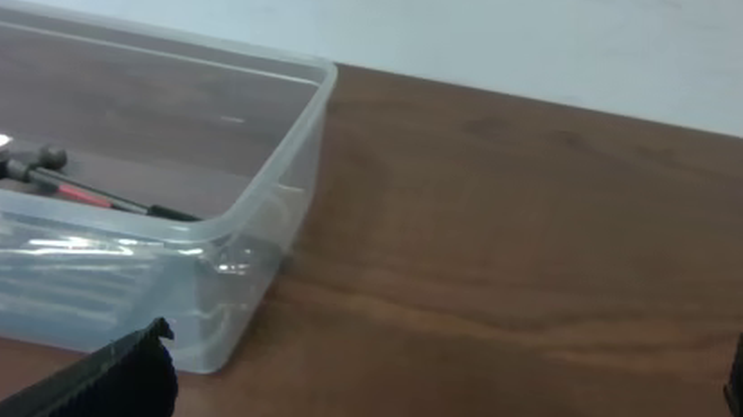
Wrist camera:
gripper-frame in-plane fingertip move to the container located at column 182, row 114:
left: 0.186 m, down: 0.065 m
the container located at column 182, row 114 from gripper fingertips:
0.367 m
